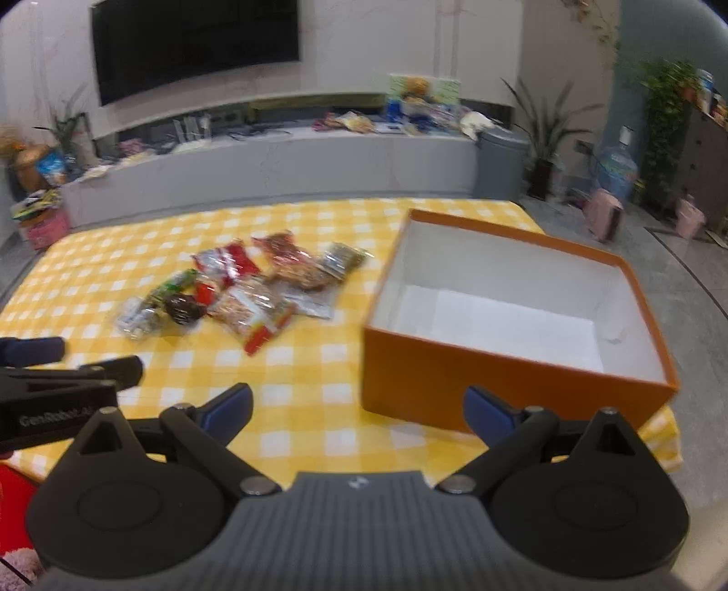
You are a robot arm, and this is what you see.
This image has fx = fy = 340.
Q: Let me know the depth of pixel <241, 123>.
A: Maybe 160.1 centimeters.
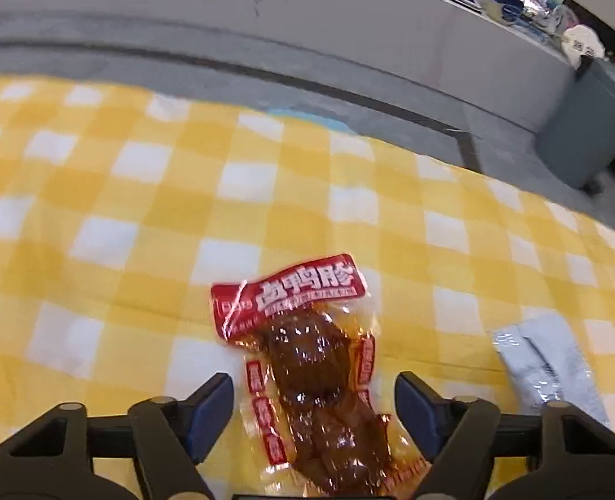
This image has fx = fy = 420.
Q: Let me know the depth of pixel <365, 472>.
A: Maybe 14.1 centimeters.
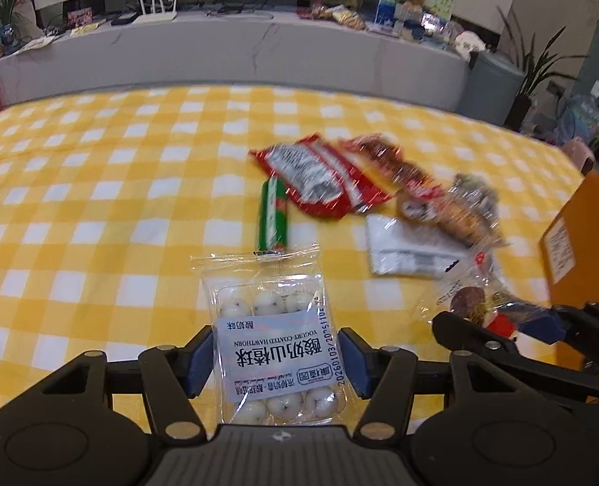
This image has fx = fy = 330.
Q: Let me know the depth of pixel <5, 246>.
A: Maybe 22.3 centimeters.
